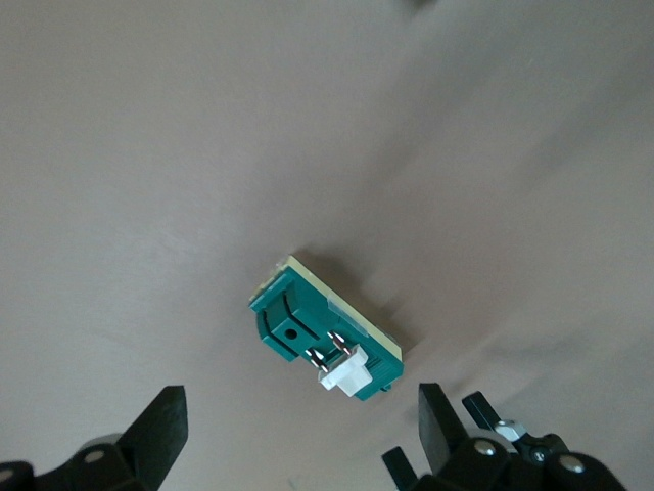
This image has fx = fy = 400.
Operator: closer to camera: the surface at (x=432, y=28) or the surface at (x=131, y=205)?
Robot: The closer one is the surface at (x=432, y=28).
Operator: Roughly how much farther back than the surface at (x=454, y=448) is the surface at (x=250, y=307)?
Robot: Approximately 0.171 m.
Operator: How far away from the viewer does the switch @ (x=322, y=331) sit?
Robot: It's 0.261 m away.
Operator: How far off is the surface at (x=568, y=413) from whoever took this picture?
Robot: 0.330 m.
